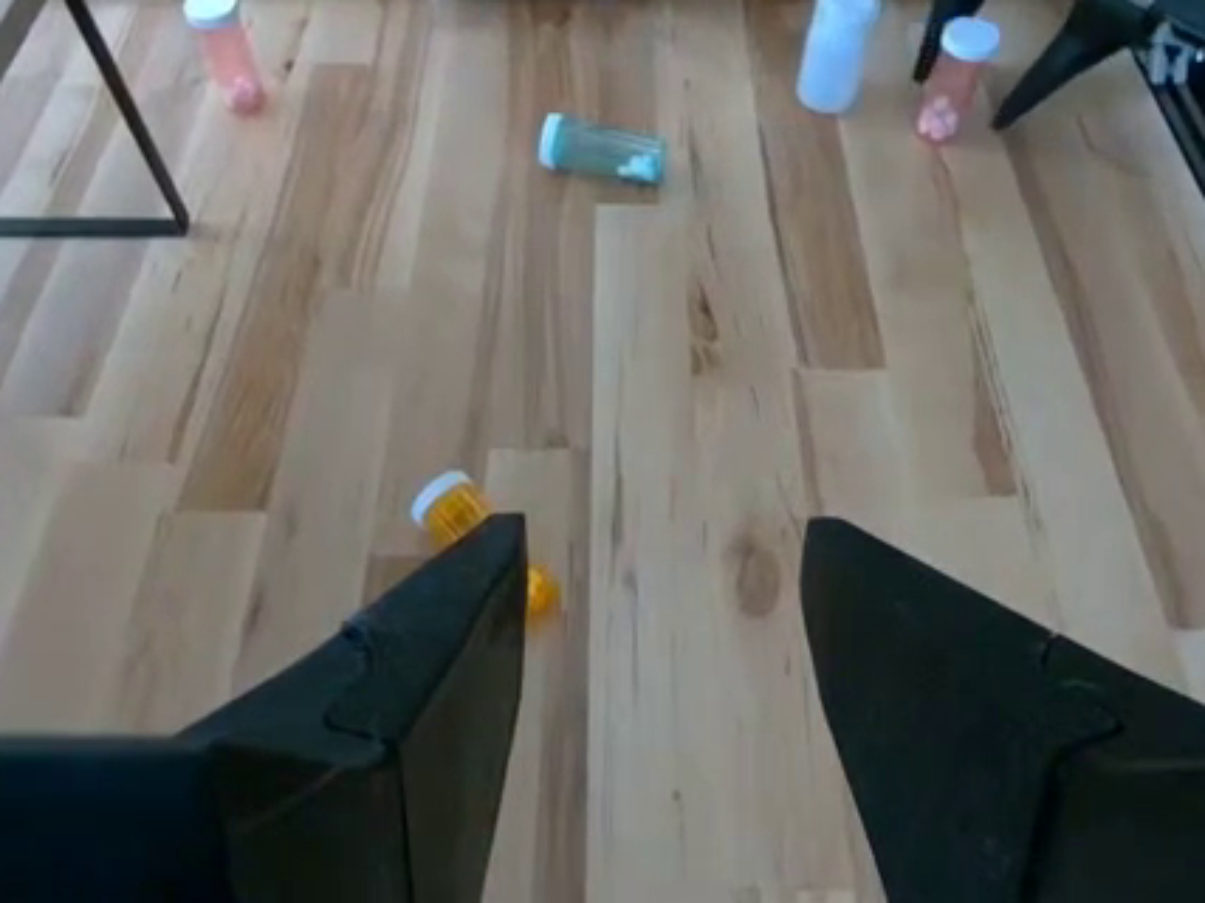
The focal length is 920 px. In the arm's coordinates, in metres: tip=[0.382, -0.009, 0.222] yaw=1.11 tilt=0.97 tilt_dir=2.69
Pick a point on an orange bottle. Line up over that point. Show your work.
Orange bottle: at (447, 509)
Spot straight below the gripper: (642, 869)
Error right in the picture: about -0.071 m
Error up in the picture: about 0.120 m
Picture right, in the arm's axes = (cos(yaw), sin(yaw)) = (cos(1.11), sin(1.11)) = (0.445, 0.896)
Picture up, in the arm's axes = (-sin(yaw), cos(yaw)) = (-0.896, 0.445)
Move = error right * picture right + error up * picture up = -0.071 * (0.445, 0.896) + 0.120 * (-0.896, 0.445) = (-0.139, -0.010) m
Target = tip + move = (0.382, -0.009) + (-0.139, -0.010) = (0.243, -0.019) m
Length of the move = sqrt((-0.139)^2 + (-0.010)^2) = 0.139 m
Lined up before moving (within 0.02 m)? 0.139 >= 0.02, so no
